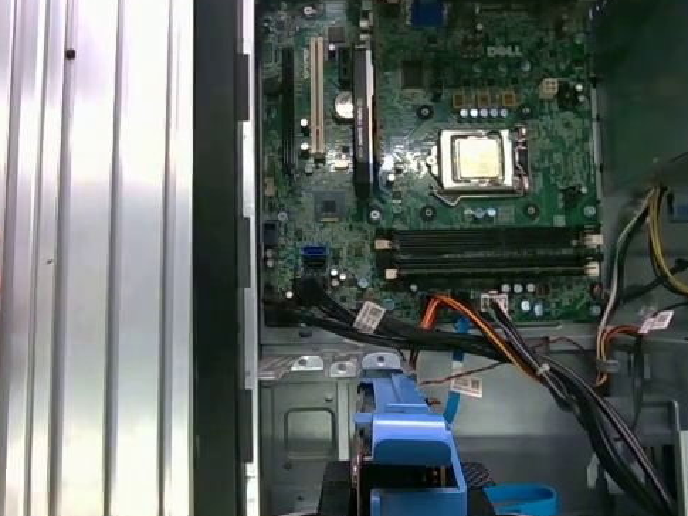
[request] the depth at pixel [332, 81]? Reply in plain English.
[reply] From the lens, pixel [332, 81] is about 42.3 centimeters away.
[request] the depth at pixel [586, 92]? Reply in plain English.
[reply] From the lens, pixel [586, 92] is about 42.3 centimeters away.
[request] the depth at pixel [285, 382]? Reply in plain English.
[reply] From the lens, pixel [285, 382] is about 41.6 centimeters away.
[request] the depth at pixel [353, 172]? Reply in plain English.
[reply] From the lens, pixel [353, 172] is about 40.4 centimeters away.
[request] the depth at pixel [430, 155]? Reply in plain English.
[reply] From the lens, pixel [430, 155] is about 41.8 centimeters away.
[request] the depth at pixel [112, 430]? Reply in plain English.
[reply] From the lens, pixel [112, 430] is about 41.8 centimeters away.
